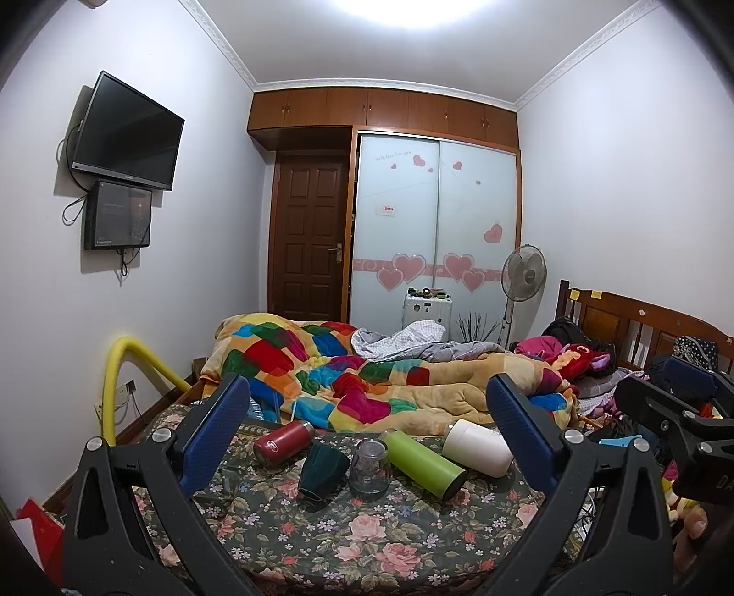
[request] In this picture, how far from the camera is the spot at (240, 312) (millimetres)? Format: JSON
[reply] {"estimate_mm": 2561}
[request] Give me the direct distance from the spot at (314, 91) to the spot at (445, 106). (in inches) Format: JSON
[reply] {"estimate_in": 47.9}
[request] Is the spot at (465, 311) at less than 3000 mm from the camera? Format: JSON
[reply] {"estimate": true}
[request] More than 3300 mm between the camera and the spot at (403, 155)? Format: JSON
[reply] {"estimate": false}
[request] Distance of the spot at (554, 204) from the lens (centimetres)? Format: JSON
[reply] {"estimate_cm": 172.0}
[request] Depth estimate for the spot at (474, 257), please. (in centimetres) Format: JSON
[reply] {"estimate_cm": 234.7}
